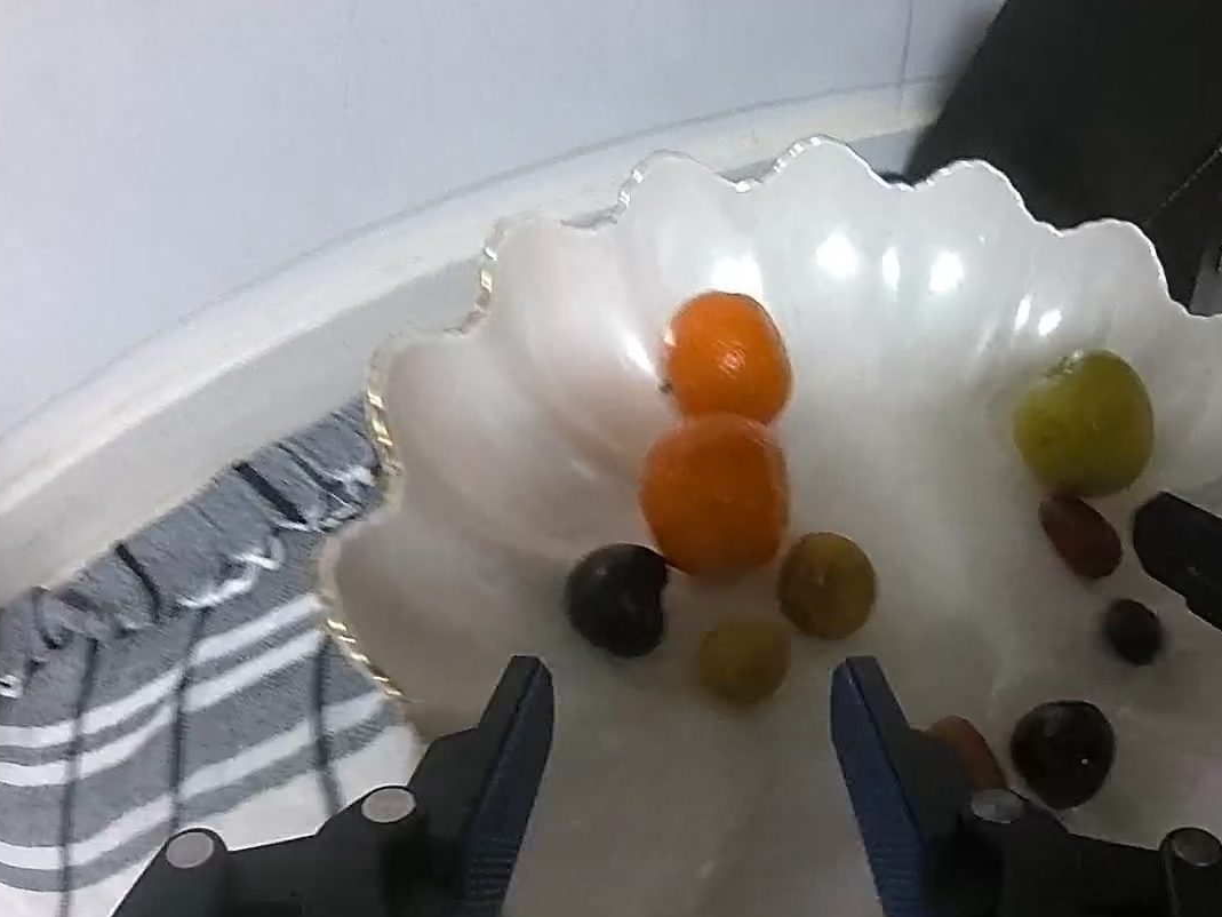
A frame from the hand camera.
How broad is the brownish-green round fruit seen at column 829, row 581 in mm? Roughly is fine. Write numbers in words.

twenty-six millimetres

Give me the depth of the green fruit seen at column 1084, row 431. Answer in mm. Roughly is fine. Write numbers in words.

one hundred eighty-nine millimetres

